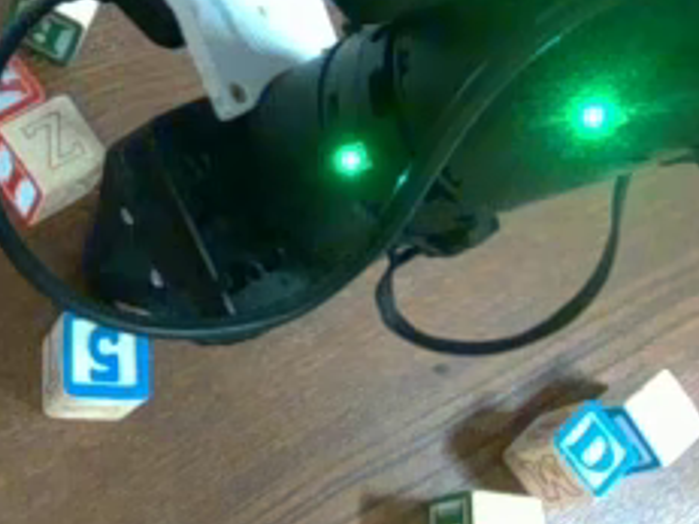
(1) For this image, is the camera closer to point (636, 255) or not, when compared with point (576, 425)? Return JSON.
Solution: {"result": false}
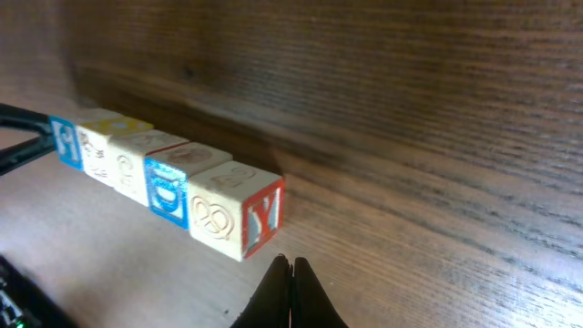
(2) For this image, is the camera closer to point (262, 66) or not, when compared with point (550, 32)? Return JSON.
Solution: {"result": false}
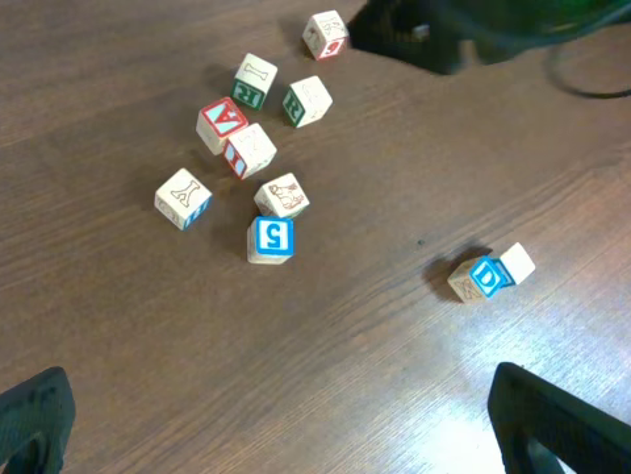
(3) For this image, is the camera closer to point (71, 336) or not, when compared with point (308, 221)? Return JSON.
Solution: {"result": true}
